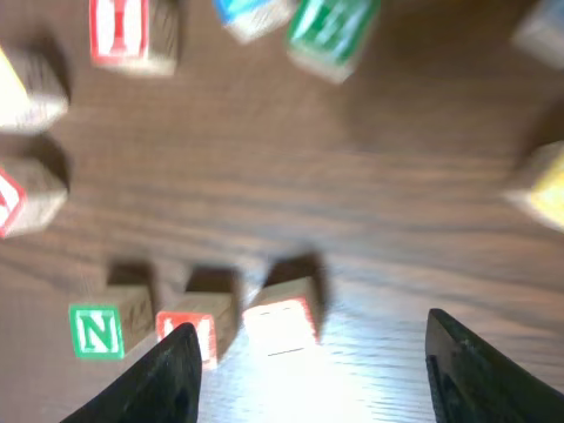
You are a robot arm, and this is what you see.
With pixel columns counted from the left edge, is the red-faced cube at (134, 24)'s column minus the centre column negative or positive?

negative

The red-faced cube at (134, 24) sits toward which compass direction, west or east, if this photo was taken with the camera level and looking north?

west

